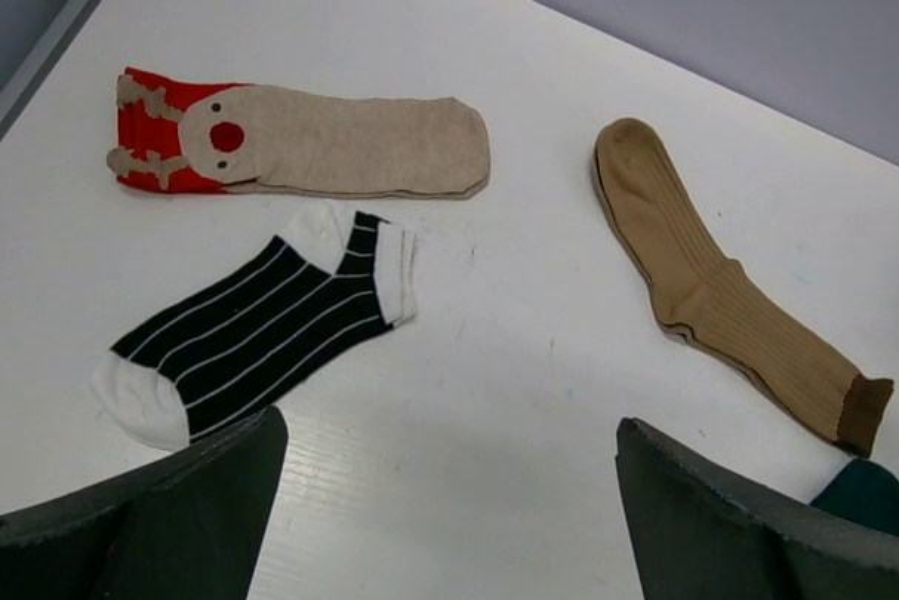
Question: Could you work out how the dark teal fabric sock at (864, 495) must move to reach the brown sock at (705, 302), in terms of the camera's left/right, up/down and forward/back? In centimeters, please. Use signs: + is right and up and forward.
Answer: [-11.4, +14.4, +1.2]

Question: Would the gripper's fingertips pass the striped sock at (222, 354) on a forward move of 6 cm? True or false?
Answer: false

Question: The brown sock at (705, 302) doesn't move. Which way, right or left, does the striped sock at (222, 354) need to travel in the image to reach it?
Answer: right

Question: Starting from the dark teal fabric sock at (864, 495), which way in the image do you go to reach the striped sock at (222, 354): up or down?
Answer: up

